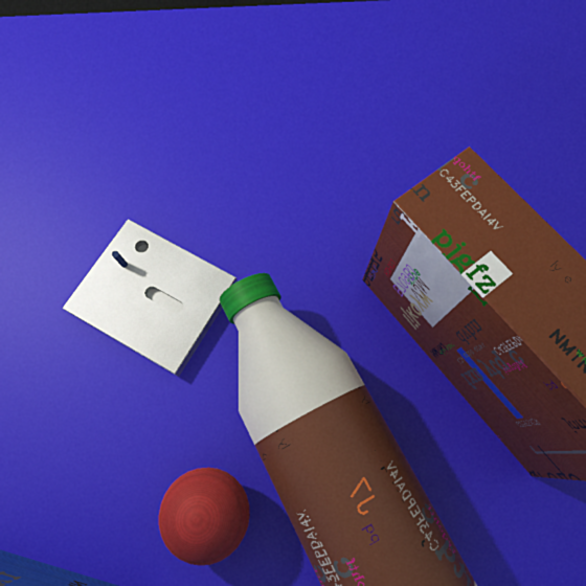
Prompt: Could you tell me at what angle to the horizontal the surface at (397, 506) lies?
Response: 25 degrees.

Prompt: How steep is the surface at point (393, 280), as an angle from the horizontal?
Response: 90 degrees.

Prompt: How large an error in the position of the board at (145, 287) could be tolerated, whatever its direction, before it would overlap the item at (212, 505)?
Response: 2.0 inches.

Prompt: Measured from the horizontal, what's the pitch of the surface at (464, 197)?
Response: 0 degrees.

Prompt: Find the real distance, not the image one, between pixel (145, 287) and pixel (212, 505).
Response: 5.0 inches.

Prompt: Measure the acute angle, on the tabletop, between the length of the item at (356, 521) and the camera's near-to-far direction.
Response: 28 degrees.

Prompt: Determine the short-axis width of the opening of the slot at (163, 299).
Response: 0.3 inches.

